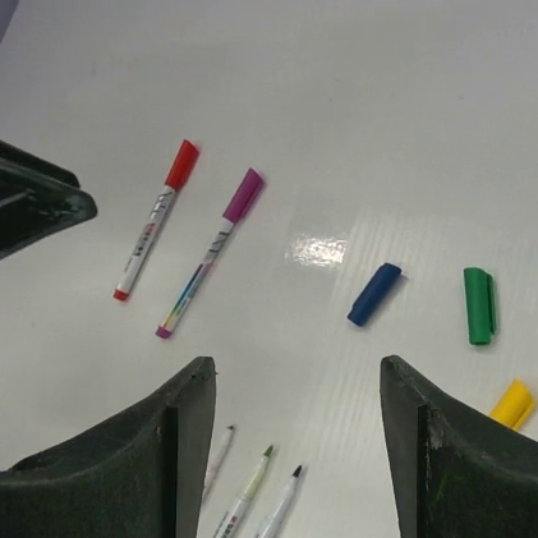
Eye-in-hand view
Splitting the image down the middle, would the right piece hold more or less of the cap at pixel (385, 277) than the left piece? More
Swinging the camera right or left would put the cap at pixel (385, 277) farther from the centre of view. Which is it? Left
